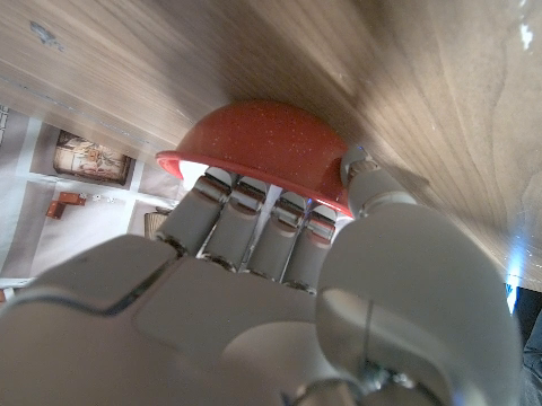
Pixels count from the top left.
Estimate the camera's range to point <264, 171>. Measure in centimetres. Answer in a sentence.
Seen from the camera, point <264, 171> lies at a depth of 11.2 cm.
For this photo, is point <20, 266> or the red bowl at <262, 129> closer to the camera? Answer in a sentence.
Of point <20, 266> and the red bowl at <262, 129>, the one in front from the camera's view is the red bowl at <262, 129>.
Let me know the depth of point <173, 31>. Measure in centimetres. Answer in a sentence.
From the viewpoint of this photo, point <173, 31> is 13.0 cm away.
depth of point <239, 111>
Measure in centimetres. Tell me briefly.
The range from the camera to point <239, 111> is 13.0 cm.
